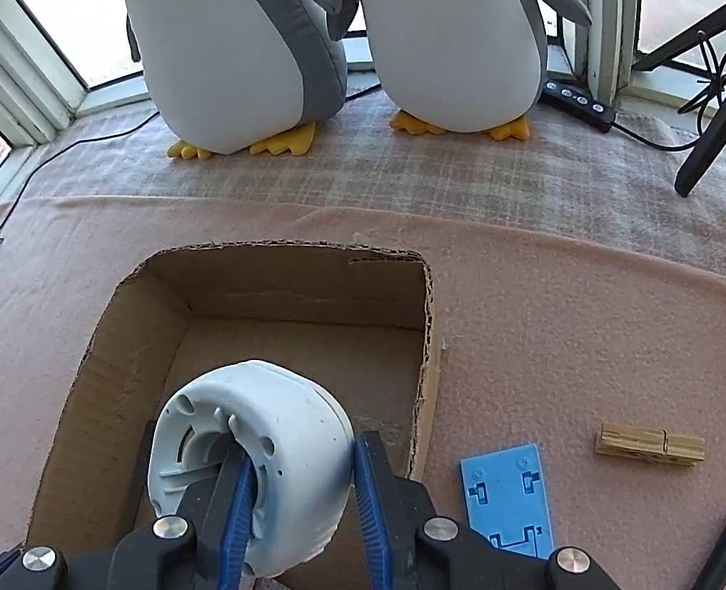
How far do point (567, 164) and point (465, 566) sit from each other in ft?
0.93

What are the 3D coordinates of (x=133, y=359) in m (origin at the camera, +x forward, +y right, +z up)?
(0.225, -0.130, -0.036)

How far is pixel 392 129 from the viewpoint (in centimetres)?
33.4

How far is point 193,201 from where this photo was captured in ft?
1.11

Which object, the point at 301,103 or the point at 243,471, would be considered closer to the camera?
the point at 243,471

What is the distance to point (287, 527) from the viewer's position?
0.316 feet

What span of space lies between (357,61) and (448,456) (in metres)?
0.35

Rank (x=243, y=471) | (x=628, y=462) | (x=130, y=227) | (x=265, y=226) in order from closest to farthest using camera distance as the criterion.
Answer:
(x=243, y=471) < (x=628, y=462) < (x=265, y=226) < (x=130, y=227)

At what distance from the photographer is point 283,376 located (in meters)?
0.12

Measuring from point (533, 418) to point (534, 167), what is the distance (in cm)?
17.3

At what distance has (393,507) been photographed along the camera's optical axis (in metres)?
0.08

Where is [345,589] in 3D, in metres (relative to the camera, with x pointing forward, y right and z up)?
(0.166, -0.004, -0.131)

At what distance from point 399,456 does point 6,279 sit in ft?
1.50

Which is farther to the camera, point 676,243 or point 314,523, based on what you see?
point 676,243

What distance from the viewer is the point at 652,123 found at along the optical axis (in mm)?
278

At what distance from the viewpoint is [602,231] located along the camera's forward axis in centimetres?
24.3

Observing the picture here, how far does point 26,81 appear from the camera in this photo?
17.71 inches
